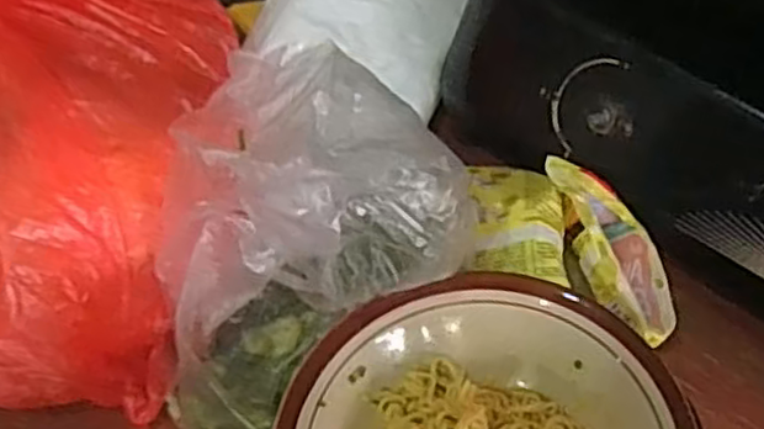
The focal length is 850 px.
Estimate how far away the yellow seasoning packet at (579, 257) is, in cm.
45.1
